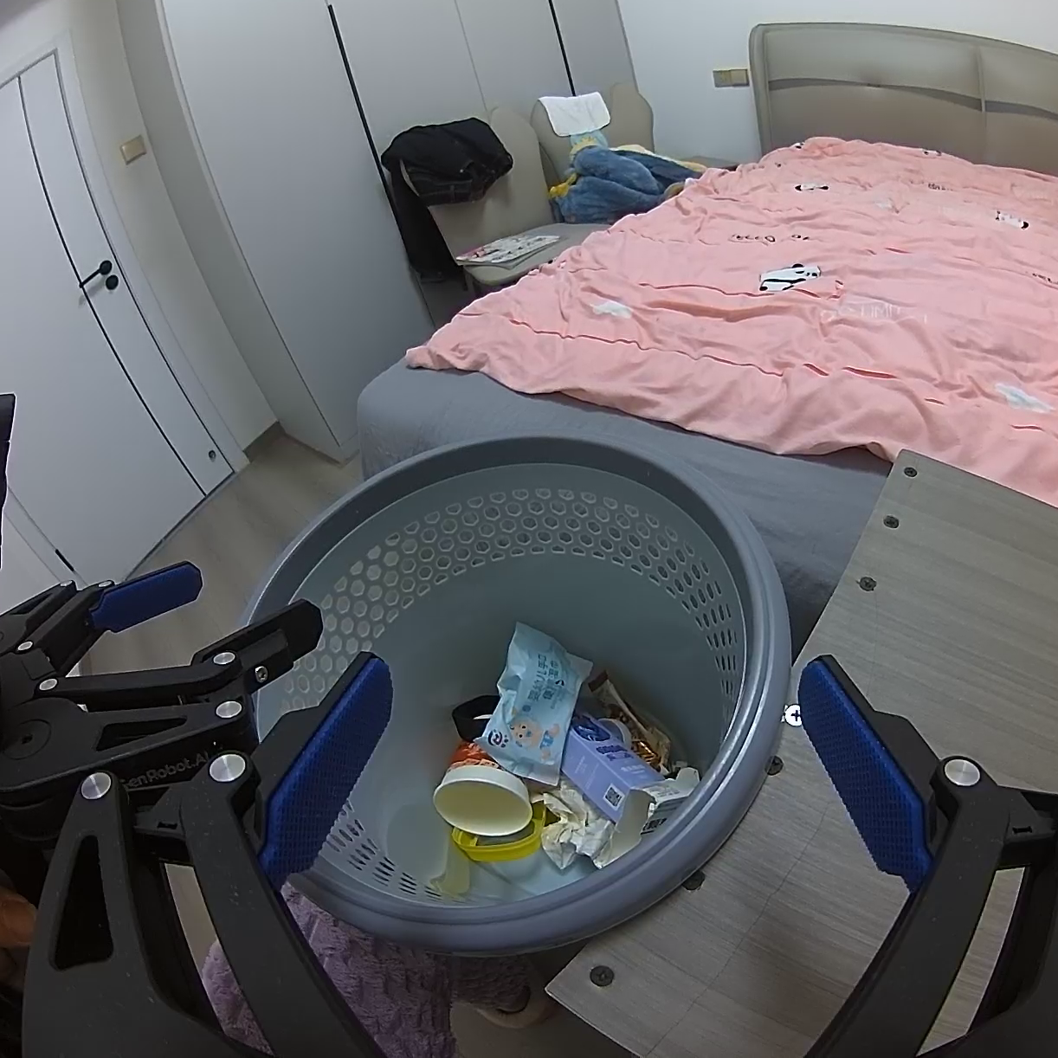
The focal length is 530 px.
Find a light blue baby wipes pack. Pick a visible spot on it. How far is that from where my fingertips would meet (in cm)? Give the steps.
Where the fingertips would meet: at (600, 659), depth ≈ 12.9 cm
Light blue baby wipes pack: at (540, 684), depth ≈ 36.6 cm
Ahead = object depth - fingertip depth = 36.6 - 12.9 = 23.7 cm
Right of the fingertips ≈ -4.1 cm
Down from the fingertips ≈ 8.6 cm
Straight-line distance = sqrt(ahead^2 + right^2 + down^2) = sqrt(23.7^2 + (-4.1)^2 + 8.6^2) = 25.5 cm
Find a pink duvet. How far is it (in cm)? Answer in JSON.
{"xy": [964, 313], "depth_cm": 53.7}
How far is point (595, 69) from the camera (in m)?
1.775
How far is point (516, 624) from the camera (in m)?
0.386
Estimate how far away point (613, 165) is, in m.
1.297
